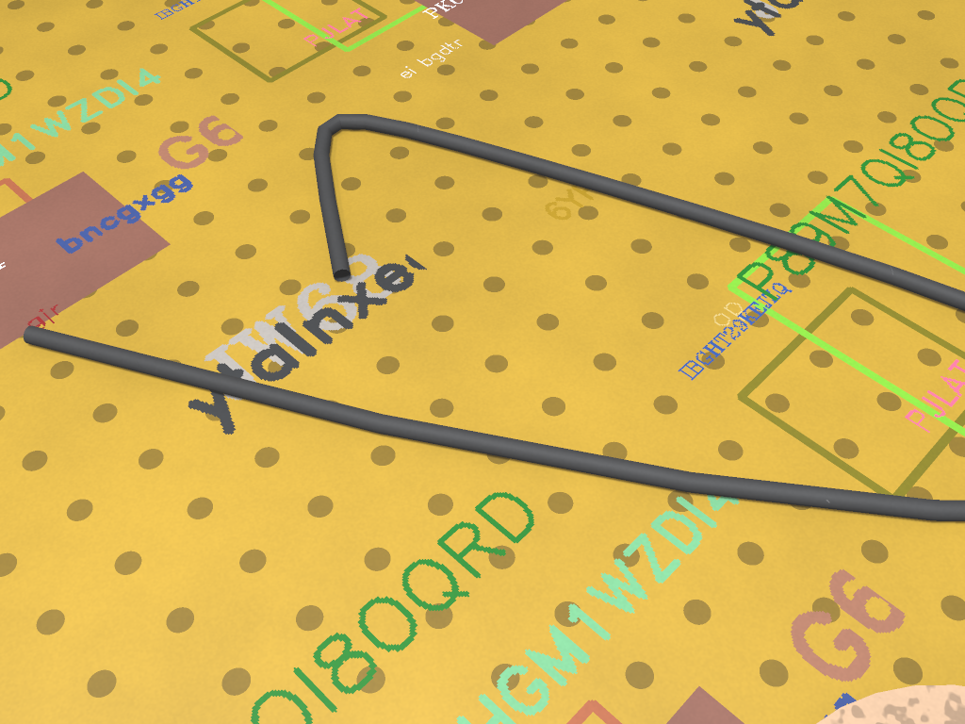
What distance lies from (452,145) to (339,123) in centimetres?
3.4

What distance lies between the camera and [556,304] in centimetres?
26.2

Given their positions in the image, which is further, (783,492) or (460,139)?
(460,139)

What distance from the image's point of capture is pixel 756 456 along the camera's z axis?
23.3cm

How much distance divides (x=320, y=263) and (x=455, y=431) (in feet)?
0.22

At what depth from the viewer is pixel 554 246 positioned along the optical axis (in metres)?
0.27

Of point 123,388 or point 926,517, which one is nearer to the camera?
point 926,517

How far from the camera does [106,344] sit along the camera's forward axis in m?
0.25

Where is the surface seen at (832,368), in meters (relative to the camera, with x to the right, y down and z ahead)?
(0.082, 0.001, 0.249)

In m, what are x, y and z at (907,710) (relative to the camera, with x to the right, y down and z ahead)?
(0.077, 0.063, 0.193)

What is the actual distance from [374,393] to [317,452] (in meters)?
0.02

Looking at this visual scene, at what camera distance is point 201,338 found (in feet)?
0.84

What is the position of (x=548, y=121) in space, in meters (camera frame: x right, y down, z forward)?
(0.019, -0.070, 0.307)

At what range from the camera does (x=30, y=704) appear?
199 millimetres

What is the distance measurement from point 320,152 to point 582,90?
0.08m

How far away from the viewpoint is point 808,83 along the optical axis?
1.041 ft

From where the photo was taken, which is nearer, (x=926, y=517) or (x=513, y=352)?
(x=926, y=517)

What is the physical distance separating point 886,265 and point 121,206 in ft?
0.65

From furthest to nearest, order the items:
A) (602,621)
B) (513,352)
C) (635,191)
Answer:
(635,191) > (513,352) > (602,621)

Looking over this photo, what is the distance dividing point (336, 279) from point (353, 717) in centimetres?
11.2

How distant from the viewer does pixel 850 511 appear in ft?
0.74

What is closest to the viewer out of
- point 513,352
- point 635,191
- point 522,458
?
point 522,458

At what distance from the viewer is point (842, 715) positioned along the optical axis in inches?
7.58
